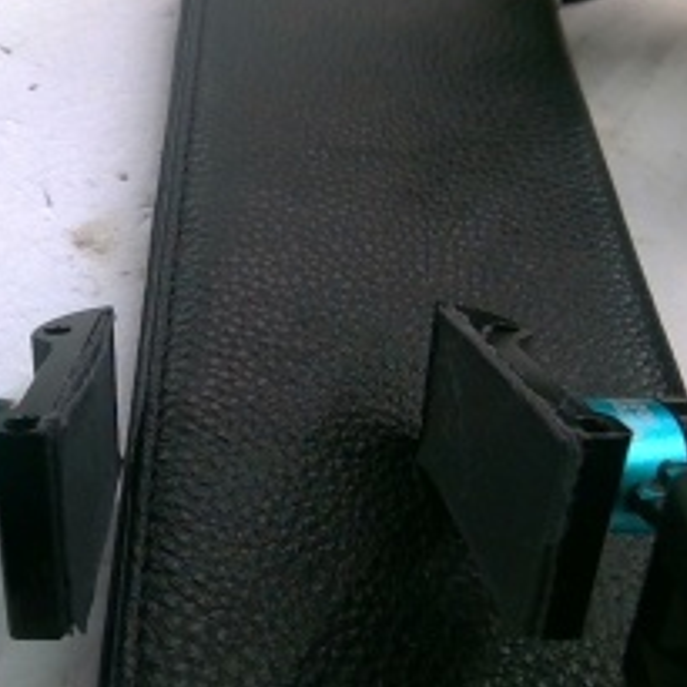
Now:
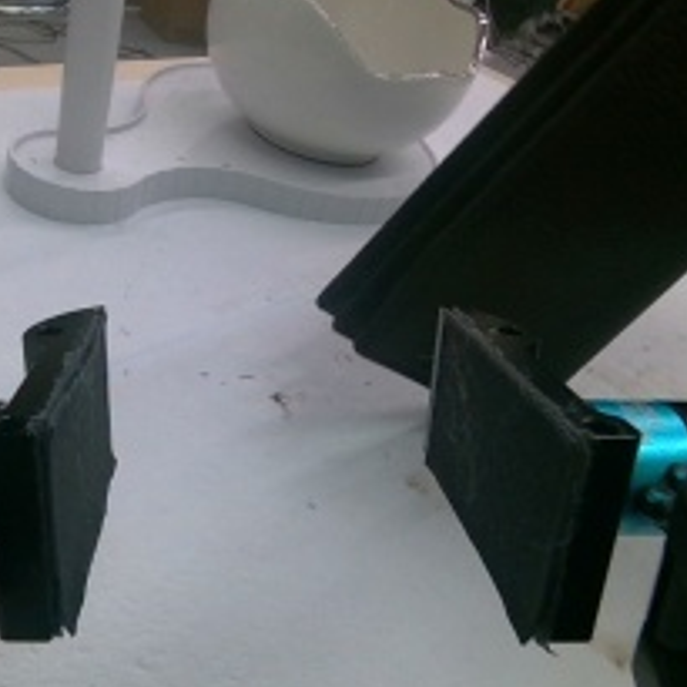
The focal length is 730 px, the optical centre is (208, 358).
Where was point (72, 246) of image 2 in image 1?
out of view
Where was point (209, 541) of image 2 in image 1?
out of view
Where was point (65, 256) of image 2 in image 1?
out of view
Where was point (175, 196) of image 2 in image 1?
out of view
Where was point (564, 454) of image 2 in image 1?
on the gripper
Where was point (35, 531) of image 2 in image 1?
on the gripper
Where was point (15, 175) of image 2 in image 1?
out of view
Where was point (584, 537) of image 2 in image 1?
on the gripper
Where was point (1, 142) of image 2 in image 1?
out of view
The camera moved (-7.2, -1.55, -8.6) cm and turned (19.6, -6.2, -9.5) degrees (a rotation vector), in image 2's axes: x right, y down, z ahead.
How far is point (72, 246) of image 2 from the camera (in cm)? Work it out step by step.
In image 1: out of view, so can't triangulate
Depth: about 28.7 cm
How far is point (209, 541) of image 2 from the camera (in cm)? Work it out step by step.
In image 1: out of view, so can't triangulate
Depth: about 19.4 cm
